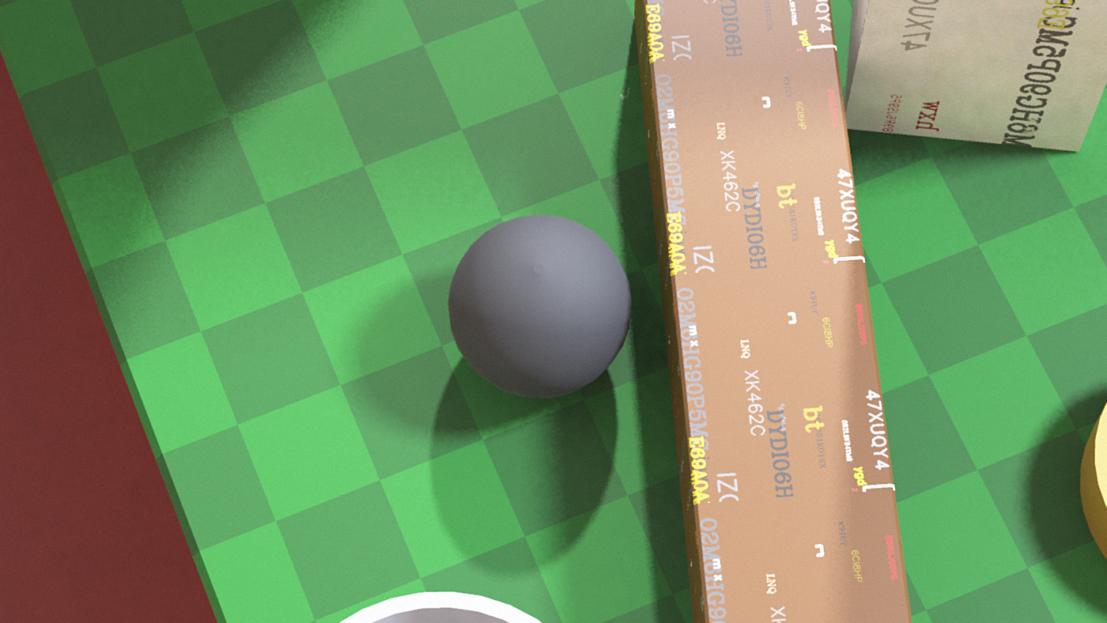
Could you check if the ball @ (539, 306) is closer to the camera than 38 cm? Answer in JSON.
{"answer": false}
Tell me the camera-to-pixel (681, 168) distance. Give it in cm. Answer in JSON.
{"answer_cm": 59.8}
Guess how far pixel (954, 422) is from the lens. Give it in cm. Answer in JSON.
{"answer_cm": 61.4}
